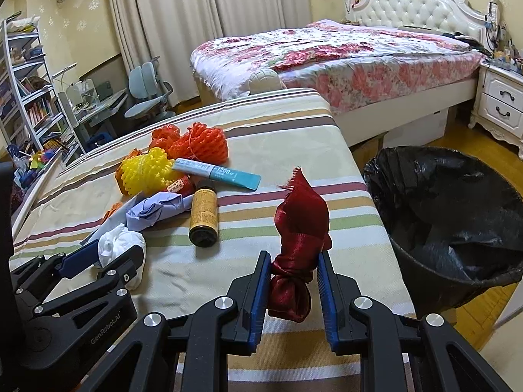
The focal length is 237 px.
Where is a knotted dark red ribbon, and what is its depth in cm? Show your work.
Position in the image: (299, 232)
Edge pixels: (295, 322), (307, 180)
Apparent size = √((307 − 295)² + (322 − 180)²) = 143 px
Physical size ≈ 7.4 cm
Distance = focal length × physical size ÷ apparent size = 237 × 7.4 ÷ 143 = 12.3 cm
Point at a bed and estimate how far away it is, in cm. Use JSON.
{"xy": [331, 56], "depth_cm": 71.2}
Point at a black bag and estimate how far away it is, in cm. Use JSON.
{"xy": [447, 213], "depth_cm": 35.4}
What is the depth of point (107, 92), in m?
1.91
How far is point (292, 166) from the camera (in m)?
0.25
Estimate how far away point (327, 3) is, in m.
2.41
